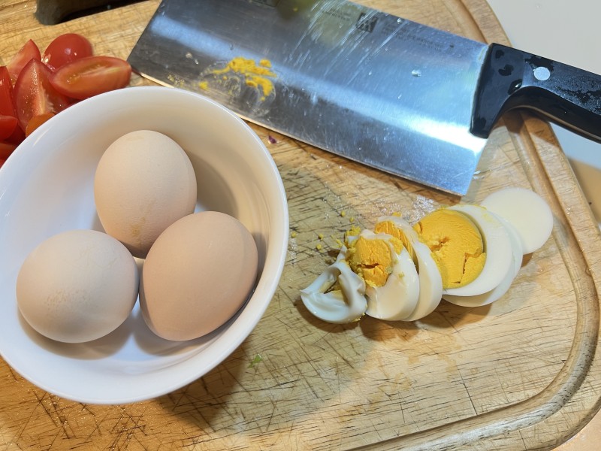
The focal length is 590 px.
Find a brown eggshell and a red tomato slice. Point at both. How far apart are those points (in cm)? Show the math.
Brown eggshell: at (143, 189), depth: about 22.5 cm
Red tomato slice: at (92, 77), depth: about 30.1 cm
Offset in the image plane: about 7.7 cm
Depth offset = 30.1 - 22.5 = 7.6 cm
Distance = sqrt(offset in the image plane^2 + depth offset^2) = sqrt(7.7^2 + 7.6^2) = 10.8 cm
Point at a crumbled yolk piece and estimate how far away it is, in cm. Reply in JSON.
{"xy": [453, 246], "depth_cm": 26.9}
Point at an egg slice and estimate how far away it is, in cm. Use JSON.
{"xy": [421, 263], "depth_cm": 25.7}
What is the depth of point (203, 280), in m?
0.212
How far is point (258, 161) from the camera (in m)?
0.228
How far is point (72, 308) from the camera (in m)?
0.206
